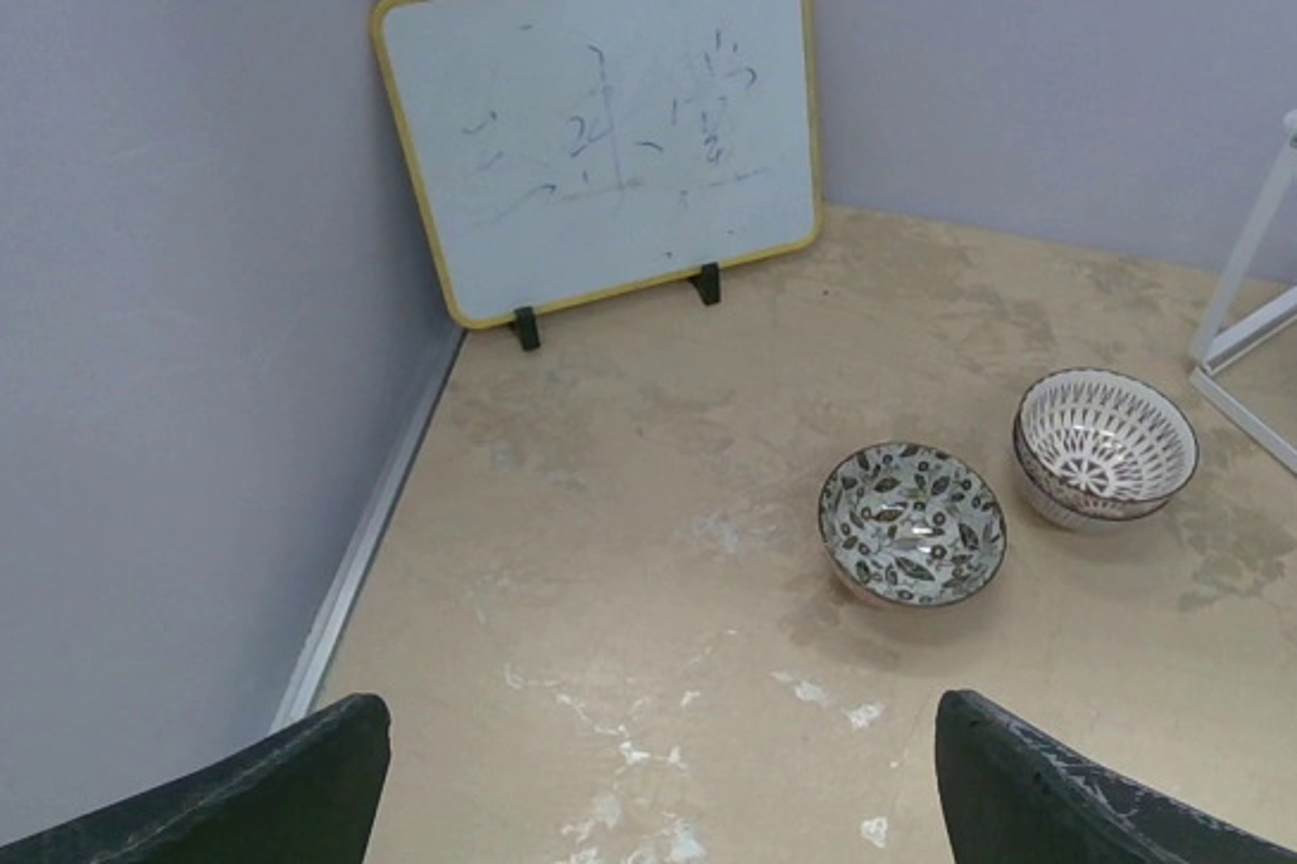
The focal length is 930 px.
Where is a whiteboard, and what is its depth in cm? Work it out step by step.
Location: (608, 132)
Edges: (409, 168), (811, 68)
Size in pixels = sqrt((811 - 409)^2 + (168 - 68)^2) = 414 px
True size: about 29.7 cm
Distance = focal length * true size / size in pixels = 930 * 29.7 / 414 = 66.7 cm
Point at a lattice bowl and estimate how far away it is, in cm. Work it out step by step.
Location: (1105, 441)
Edges: (1022, 404), (1184, 485)
Size in pixels = sqrt((1184 - 1022)^2 + (485 - 404)^2) = 181 px
True size: about 11.3 cm
Distance = focal length * true size / size in pixels = 930 * 11.3 / 181 = 58.1 cm
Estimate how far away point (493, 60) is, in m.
0.592
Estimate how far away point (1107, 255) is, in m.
0.780
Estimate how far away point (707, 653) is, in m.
0.580
